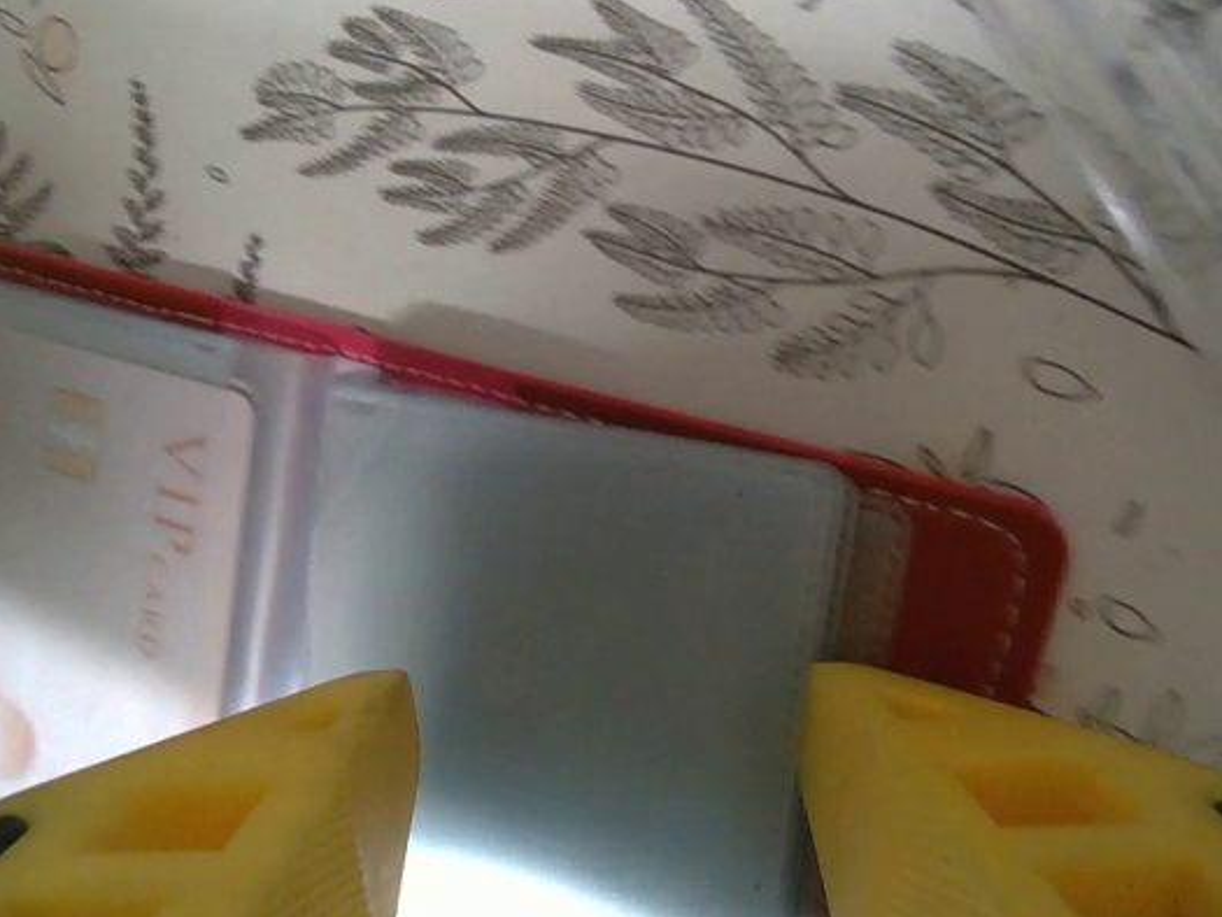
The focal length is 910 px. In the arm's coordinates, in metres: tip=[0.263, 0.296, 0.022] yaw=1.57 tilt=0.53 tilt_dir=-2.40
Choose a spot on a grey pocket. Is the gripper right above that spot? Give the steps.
Grey pocket: pixel (573, 599)
Where the gripper would land: (619, 699)
Gap right in the picture ≈ -0.005 m
Gap up in the picture ≈ 0.010 m
Picture right, in the arm's axes = (cos(yaw), sin(yaw)) = (cos(1.57), sin(1.57)) = (0.001, 1.000)
Picture up, in the arm's axes = (-sin(yaw), cos(yaw)) = (-1.000, 0.001)
Move = gap right × picture right + gap up × picture up = -0.005 × (0.001, 1.000) + 0.010 × (-1.000, 0.001) = (-0.010, -0.005) m
New position = tip + move = (0.263, 0.296) + (-0.010, -0.005) = (0.253, 0.291) m
Distance to move = √((-0.010)² + (-0.005)²) = 0.011 m
Lined up (within 0.02 m)? 0.011 < 0.02, so yes
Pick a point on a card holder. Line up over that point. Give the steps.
Card holder: pixel (943, 550)
Where the gripper would land: (619, 699)
Gap right in the picture ≈ 0.032 m
Gap up in the picture ≈ 0.017 m
Picture right, in the arm's axes = (cos(yaw), sin(yaw)) = (cos(1.57), sin(1.57)) = (0.001, 1.000)
Picture up, in the arm's axes = (-sin(yaw), cos(yaw)) = (-1.000, 0.001)
Move = gap right × picture right + gap up × picture up = 0.032 × (0.001, 1.000) + 0.017 × (-1.000, 0.001) = (-0.017, 0.032) m
New position = tip + move = (0.263, 0.296) + (-0.017, 0.032) = (0.246, 0.328) m
Distance to move = √((-0.017)² + 0.032²) = 0.036 m
Lined up to begin with (within 0.02 m)? 0.036 ≥ 0.02, so no
